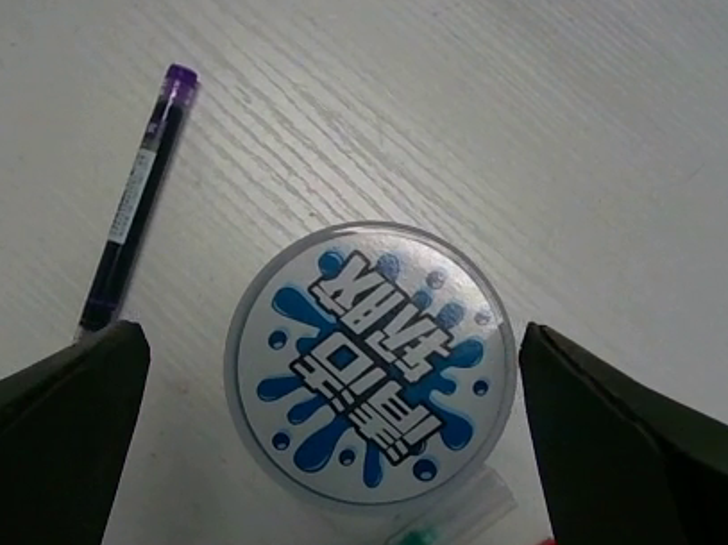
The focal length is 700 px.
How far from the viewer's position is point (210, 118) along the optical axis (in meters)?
0.223

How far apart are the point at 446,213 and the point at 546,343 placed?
97 mm

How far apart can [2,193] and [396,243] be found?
0.450 feet

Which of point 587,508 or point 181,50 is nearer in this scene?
point 587,508

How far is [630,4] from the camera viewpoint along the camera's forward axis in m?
0.235

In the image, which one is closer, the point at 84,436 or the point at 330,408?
the point at 84,436

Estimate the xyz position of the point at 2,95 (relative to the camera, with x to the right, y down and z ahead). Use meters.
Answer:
(-0.115, -0.056, 0.219)

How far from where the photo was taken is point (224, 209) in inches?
8.71

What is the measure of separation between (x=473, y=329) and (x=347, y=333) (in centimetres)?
2.7

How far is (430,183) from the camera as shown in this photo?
8.90 inches

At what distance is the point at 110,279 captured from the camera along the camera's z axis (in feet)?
0.695

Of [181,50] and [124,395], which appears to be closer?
[124,395]

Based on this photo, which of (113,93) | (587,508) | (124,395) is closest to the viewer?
(587,508)

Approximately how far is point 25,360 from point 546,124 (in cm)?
18.1

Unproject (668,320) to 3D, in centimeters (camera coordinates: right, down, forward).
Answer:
(9.9, 1.6, 22.8)

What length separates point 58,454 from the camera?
0.109m

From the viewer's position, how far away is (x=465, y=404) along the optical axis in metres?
0.150

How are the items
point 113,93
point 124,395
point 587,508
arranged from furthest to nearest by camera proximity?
1. point 113,93
2. point 124,395
3. point 587,508

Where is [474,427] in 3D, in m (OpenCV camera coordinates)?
(0.024, 0.033, 0.150)

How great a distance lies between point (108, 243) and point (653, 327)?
17.5 cm

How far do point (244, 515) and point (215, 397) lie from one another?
0.037 meters

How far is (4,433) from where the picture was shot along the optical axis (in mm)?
92

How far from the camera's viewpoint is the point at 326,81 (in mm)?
226
